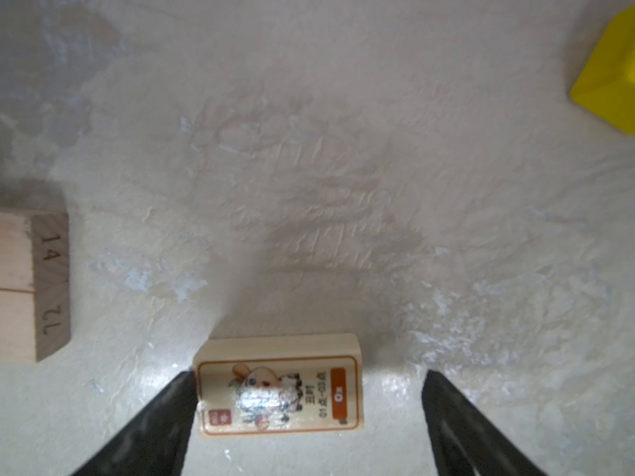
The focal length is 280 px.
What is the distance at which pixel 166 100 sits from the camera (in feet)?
0.327

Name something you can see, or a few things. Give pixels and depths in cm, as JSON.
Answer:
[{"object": "Ox plank", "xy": [278, 386], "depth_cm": 9.7}]

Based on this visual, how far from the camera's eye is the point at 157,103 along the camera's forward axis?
10.0 centimetres

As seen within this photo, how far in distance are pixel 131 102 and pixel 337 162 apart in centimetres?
7.8

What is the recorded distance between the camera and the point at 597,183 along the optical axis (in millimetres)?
107

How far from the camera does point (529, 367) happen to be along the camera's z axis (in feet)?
0.385

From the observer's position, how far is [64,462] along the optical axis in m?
0.119

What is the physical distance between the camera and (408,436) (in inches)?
4.74

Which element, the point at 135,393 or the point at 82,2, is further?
the point at 135,393

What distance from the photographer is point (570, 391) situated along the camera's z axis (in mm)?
119

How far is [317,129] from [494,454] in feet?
0.323

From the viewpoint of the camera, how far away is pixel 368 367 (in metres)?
0.116

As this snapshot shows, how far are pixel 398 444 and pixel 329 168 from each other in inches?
4.33

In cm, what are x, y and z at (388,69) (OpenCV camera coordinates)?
(2.5, -5.6, 10.0)

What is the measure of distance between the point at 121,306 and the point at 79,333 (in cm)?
2.1

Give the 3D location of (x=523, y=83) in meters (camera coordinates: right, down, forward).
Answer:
(0.073, -0.052, 0.102)
